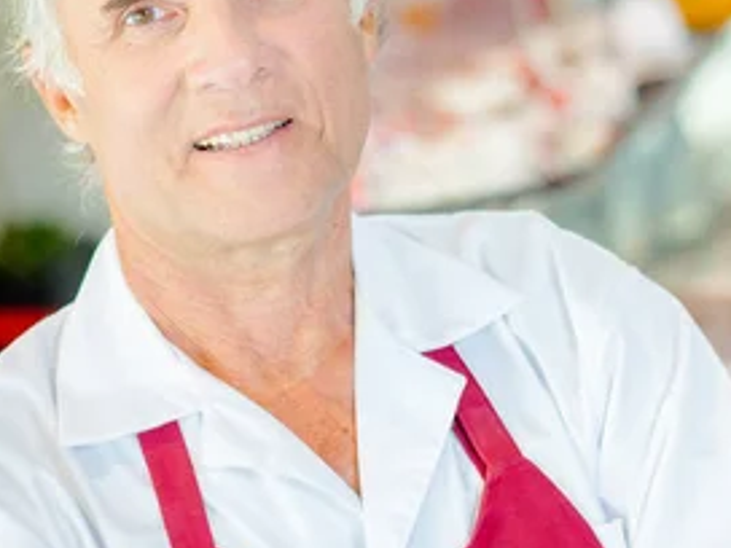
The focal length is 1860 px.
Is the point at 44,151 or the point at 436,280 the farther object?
the point at 44,151

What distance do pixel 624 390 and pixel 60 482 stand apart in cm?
41

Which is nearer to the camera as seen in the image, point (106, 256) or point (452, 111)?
point (106, 256)

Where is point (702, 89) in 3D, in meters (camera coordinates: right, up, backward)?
(0.57, 0.31, -3.10)

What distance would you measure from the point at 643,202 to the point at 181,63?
72.8 inches

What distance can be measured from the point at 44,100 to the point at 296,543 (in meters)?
0.37

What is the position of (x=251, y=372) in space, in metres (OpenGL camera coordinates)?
(-0.08, -0.07, -1.40)

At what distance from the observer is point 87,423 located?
131 centimetres

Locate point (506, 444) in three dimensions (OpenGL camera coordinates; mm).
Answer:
(105, -127, -1376)

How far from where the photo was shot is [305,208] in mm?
1278

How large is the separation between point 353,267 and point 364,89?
19cm

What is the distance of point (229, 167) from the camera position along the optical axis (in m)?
1.25

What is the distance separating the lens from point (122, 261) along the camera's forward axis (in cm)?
141

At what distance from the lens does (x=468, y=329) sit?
1.42 m

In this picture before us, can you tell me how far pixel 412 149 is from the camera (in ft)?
10.4

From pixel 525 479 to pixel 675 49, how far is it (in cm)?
197

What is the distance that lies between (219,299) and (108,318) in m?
0.09

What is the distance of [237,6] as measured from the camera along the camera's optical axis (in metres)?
1.23

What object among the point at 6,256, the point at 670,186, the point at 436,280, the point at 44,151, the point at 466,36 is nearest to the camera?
the point at 436,280

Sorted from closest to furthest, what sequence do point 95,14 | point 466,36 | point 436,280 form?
point 95,14
point 436,280
point 466,36

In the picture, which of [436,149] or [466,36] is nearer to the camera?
[436,149]

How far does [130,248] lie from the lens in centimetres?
139

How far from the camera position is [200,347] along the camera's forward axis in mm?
1399
